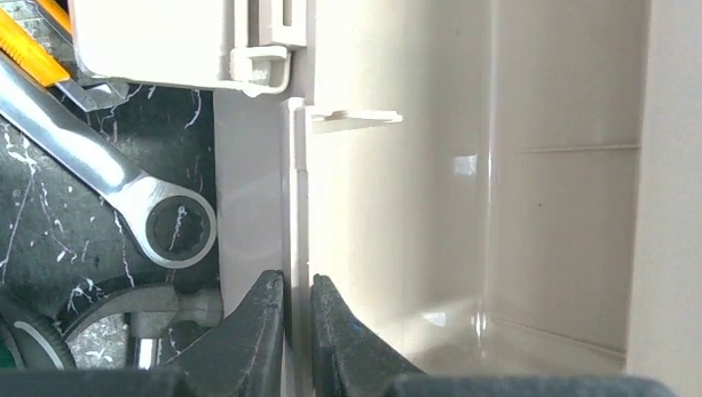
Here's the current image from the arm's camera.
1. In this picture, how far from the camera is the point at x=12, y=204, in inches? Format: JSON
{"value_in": 7.1}
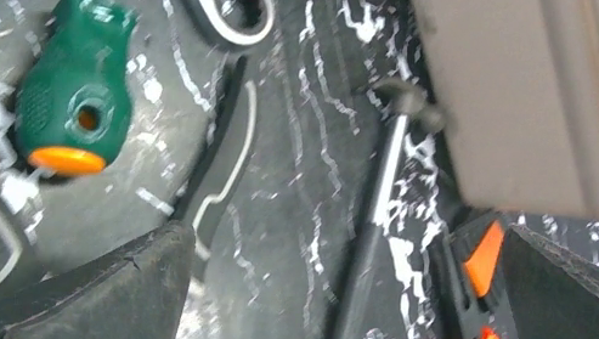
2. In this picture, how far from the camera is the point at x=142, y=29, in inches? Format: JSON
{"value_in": 8.6}
